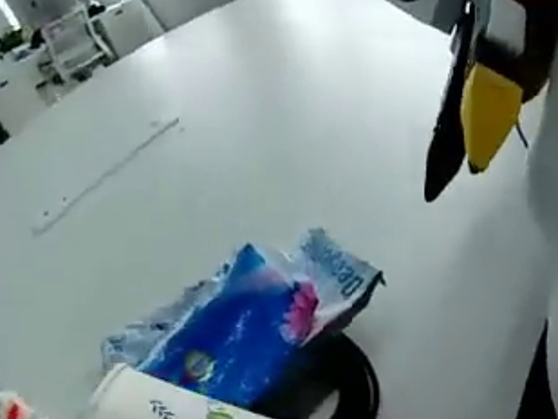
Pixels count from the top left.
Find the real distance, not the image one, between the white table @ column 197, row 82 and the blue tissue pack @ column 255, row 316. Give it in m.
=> 0.584 meters
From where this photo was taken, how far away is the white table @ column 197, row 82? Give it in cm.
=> 70.8 centimeters
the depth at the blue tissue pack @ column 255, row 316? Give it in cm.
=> 23.7 centimeters
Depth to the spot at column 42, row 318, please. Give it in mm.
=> 338 millimeters
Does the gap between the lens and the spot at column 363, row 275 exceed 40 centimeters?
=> no
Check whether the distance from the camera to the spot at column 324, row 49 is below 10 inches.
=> no
